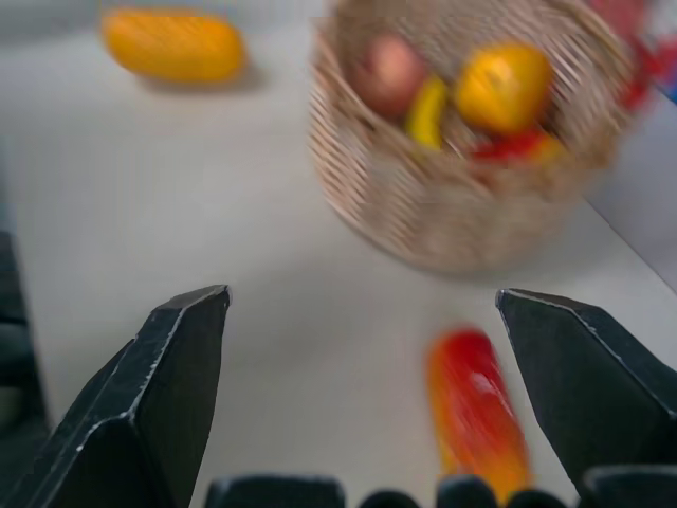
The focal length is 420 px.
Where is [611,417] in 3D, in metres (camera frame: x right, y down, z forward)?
(0.045, 0.026, 0.066)

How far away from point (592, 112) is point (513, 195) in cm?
14.8

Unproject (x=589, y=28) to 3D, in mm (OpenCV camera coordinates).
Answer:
(185, -162, 297)

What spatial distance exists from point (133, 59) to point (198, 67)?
0.05 m

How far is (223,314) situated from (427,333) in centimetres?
19.3

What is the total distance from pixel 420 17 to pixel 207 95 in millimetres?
182

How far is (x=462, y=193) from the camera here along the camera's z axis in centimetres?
22.2

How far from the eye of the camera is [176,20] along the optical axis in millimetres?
315

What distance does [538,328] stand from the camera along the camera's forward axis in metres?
0.09

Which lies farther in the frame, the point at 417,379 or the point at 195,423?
the point at 417,379

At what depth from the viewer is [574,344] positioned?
0.07 meters

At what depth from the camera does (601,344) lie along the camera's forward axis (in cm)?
6.9

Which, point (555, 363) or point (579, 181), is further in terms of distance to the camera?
point (579, 181)

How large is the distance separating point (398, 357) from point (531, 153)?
0.540 feet

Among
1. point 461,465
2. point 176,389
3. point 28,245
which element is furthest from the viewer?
point 28,245

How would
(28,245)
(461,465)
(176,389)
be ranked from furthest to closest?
(28,245), (461,465), (176,389)

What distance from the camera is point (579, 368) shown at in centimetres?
7.4

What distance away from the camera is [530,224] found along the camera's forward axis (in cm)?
24.0

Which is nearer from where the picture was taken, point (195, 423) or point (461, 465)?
point (195, 423)

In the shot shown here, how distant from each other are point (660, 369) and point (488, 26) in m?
0.35

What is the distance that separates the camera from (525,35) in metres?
0.33

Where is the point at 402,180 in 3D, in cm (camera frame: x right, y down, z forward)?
(4.0, -4.2, 23.9)

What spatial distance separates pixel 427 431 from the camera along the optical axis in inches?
9.53
